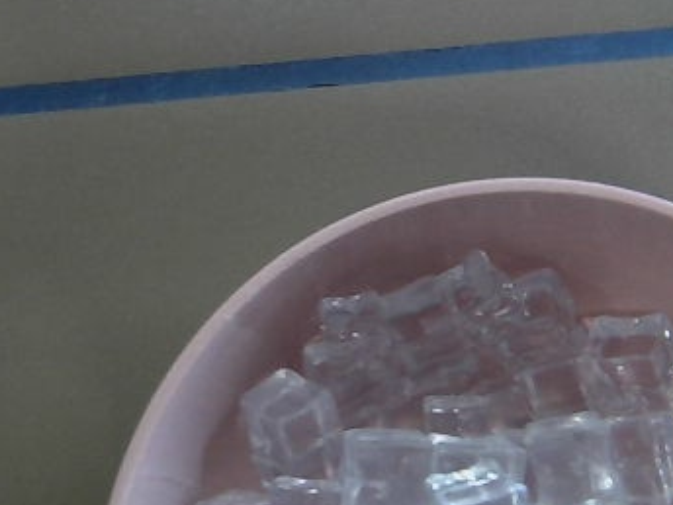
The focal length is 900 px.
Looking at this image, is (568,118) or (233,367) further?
(568,118)

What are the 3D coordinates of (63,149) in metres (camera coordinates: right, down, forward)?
(-0.095, -0.036, 0.311)

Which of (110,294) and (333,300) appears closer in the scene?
(333,300)

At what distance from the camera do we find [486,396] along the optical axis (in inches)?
10.79

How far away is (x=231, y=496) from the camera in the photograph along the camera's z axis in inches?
10.31

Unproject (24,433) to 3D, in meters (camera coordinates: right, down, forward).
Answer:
(-0.106, 0.062, 0.303)

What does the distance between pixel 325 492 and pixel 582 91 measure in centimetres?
16.7

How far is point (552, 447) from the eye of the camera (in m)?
0.25

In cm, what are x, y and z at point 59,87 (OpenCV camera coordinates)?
(-9.7, -5.8, 31.3)

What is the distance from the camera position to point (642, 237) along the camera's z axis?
0.23m

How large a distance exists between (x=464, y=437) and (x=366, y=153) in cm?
10.5

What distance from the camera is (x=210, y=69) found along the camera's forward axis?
1.037 feet

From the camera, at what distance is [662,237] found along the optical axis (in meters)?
0.23

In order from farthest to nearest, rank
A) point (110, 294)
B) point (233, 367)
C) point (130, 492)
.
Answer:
point (110, 294), point (233, 367), point (130, 492)

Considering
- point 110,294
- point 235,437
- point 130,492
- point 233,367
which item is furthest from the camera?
point 110,294

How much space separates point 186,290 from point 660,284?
0.15 m

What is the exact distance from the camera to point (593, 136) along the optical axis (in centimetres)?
32.0

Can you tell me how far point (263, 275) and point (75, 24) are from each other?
0.15 metres

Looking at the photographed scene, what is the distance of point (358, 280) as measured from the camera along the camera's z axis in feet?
0.85

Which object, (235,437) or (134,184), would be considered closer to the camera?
(235,437)

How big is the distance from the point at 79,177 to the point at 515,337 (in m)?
0.16

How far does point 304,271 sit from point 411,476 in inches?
2.67

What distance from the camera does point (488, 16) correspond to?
32.2 centimetres
